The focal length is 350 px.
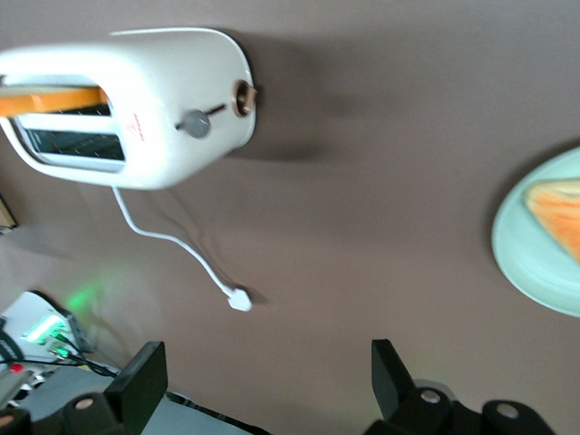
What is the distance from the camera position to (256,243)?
1.728 ft

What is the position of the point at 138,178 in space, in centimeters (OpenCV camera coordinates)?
(-14.3, -3.7, 31.9)

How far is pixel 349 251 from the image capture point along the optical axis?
470 mm

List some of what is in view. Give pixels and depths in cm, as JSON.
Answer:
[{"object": "toaster button", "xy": [195, 123], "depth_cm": 28.7}, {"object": "plate", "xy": [534, 259], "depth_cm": 37.1}]

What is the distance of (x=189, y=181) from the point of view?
0.518m

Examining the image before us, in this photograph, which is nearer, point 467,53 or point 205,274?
point 467,53

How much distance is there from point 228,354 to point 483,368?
46.1cm

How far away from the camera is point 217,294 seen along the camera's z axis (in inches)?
24.50

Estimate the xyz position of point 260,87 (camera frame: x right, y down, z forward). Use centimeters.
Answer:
(-3.9, -15.2, 40.5)

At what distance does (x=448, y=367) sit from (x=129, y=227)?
1.885 feet

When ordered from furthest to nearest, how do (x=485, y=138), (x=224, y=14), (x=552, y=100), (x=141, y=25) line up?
(x=141, y=25) → (x=224, y=14) → (x=485, y=138) → (x=552, y=100)

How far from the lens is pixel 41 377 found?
3.102 ft

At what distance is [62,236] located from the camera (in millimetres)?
734

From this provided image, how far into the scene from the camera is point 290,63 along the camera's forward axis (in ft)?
1.244

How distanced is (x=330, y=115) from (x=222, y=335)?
488mm

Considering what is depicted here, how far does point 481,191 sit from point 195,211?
0.395m

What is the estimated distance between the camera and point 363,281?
486 mm

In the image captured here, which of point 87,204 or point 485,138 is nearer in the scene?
point 485,138
